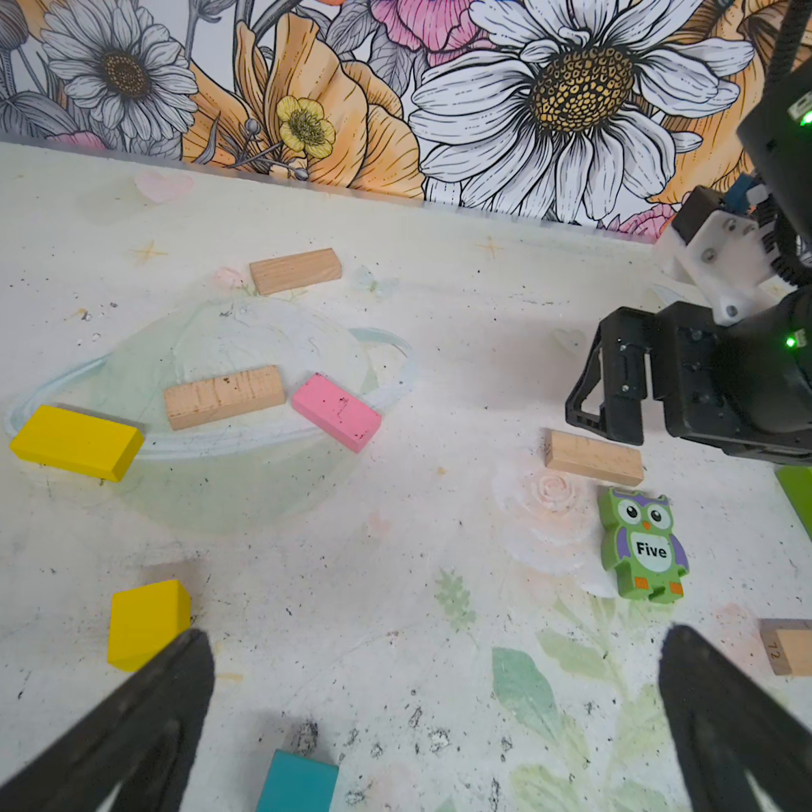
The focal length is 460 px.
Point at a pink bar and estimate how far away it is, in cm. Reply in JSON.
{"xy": [336, 411], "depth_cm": 33.1}
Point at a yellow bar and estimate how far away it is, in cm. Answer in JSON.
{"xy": [76, 440], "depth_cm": 28.1}
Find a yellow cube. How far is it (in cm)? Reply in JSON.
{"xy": [147, 621], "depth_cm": 22.4}
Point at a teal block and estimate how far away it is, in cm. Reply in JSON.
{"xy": [296, 785], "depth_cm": 20.2}
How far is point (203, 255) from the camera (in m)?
0.411
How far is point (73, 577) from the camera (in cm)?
25.4
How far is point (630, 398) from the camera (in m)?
0.241
